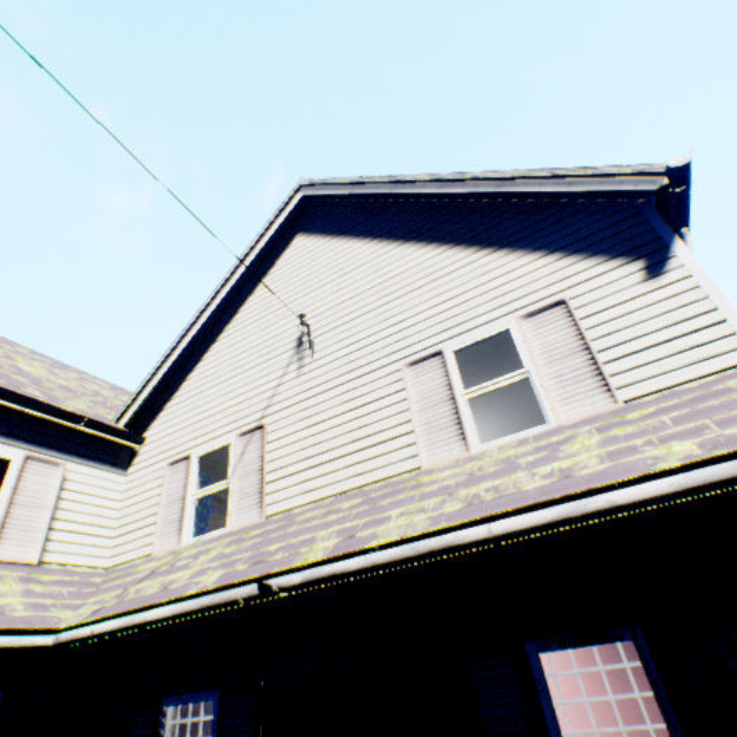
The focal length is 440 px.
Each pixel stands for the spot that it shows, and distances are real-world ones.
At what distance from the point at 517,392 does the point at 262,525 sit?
5.62 metres

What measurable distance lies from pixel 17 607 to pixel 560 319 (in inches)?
314

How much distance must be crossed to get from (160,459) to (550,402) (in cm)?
715

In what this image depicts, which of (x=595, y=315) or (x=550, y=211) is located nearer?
(x=595, y=315)

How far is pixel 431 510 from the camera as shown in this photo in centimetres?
445

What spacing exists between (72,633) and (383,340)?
551 cm

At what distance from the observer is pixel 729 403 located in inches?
151

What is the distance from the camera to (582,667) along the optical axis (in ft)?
24.1

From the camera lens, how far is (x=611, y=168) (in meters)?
5.56

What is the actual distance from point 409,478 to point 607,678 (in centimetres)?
488

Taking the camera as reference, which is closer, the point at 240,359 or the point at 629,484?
the point at 629,484

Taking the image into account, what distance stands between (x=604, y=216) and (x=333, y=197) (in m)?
5.50

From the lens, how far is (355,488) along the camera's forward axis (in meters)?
6.14

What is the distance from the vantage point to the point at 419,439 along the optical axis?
592cm

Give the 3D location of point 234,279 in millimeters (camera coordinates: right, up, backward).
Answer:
(-2840, 1912, -9301)

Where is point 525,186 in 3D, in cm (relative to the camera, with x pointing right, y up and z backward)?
(228, 265, -628)

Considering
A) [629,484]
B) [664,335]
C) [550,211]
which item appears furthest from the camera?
[550,211]

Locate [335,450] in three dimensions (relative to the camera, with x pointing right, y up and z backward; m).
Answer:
(-0.48, -1.19, -6.57)

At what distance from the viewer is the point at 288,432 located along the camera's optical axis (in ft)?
23.6

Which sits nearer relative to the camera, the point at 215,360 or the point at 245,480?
the point at 245,480

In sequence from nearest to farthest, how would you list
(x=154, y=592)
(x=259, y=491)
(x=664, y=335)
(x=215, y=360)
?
(x=664, y=335) < (x=154, y=592) < (x=259, y=491) < (x=215, y=360)

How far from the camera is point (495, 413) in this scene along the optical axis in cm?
992

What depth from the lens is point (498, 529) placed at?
3.62 metres
